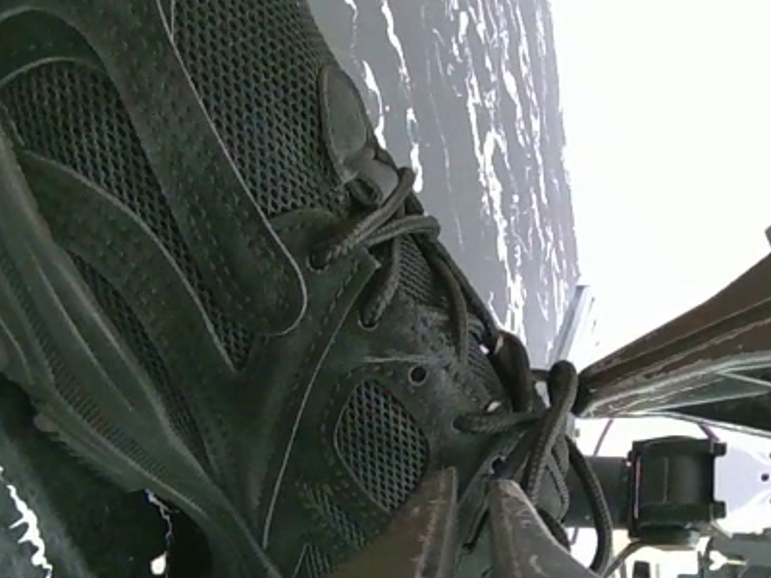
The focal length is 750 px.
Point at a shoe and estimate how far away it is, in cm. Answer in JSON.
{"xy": [157, 210], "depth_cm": 13.6}
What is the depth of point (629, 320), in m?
0.895
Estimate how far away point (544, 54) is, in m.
0.653
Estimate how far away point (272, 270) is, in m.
0.143
